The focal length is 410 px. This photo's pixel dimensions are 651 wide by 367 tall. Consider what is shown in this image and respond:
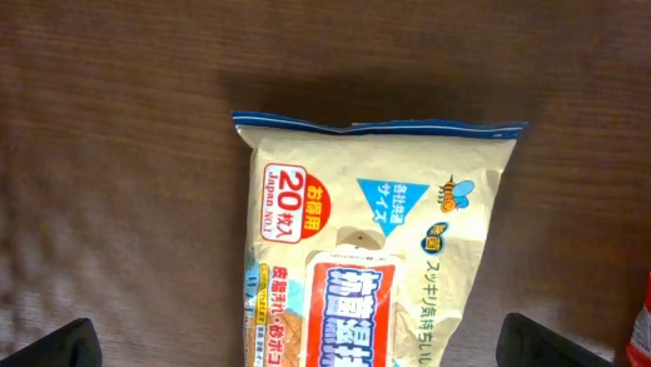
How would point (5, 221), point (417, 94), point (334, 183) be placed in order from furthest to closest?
point (5, 221)
point (417, 94)
point (334, 183)

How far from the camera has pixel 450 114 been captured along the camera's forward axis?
0.220 m

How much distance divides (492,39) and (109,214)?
235 millimetres

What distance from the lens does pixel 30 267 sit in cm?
24.7

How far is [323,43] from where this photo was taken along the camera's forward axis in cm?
21.5

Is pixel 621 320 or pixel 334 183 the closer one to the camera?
pixel 334 183

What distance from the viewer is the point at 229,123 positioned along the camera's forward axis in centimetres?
22.5

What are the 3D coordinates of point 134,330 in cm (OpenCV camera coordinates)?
(-12.3, 9.5, 25.2)

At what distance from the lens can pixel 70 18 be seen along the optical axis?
0.217m

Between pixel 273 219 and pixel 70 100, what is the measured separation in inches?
5.51

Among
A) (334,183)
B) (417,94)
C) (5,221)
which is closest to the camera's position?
(334,183)

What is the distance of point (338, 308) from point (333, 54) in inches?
5.20

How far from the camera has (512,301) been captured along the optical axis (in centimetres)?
23.8

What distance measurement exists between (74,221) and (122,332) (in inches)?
3.07

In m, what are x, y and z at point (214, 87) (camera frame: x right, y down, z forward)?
(-0.061, -0.053, 0.222)

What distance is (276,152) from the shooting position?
0.653 ft

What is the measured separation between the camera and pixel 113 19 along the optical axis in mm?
217

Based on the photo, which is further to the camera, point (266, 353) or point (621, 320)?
point (621, 320)

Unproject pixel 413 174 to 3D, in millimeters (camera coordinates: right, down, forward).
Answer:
(41, -4, 194)

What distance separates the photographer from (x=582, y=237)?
22.9cm

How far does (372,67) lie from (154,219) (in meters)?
0.153

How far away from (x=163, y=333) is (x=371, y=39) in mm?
216
